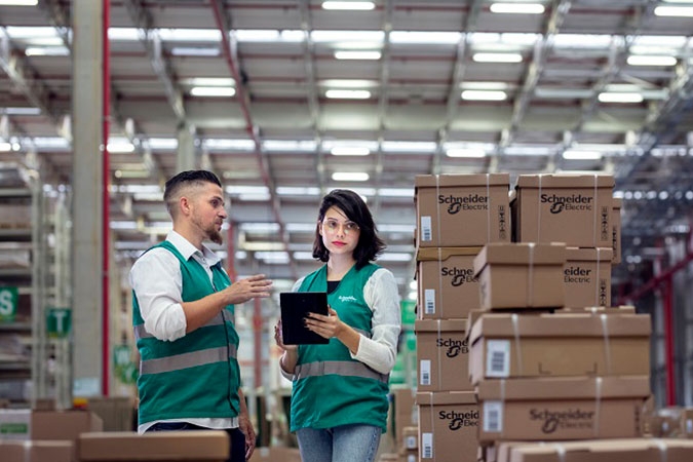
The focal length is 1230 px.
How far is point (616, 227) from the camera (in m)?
6.242
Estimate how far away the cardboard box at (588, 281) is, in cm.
609.8
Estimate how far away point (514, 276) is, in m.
4.965
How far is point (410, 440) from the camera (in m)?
10.648
